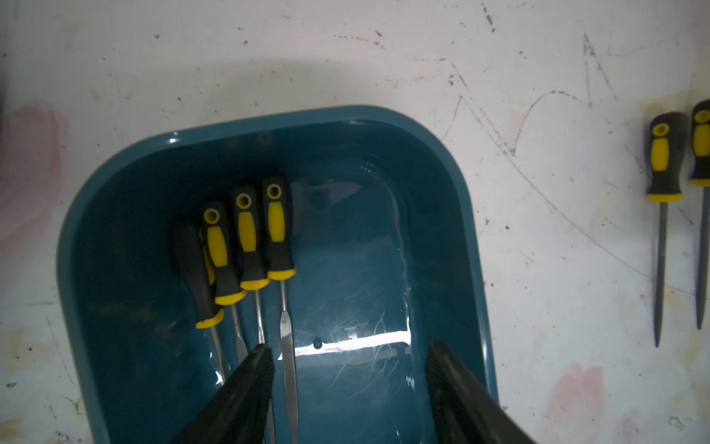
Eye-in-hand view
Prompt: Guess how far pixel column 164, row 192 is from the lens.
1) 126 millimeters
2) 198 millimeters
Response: 1)

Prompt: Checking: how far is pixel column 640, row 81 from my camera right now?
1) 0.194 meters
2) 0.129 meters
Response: 1)

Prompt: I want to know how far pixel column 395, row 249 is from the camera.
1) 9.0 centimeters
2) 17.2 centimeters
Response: 2)

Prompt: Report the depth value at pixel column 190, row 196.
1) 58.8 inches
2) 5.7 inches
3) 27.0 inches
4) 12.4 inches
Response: 2)

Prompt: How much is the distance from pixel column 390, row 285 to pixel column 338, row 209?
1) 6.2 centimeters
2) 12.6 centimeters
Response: 1)

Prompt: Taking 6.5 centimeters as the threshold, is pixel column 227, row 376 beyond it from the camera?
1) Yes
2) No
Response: 1)

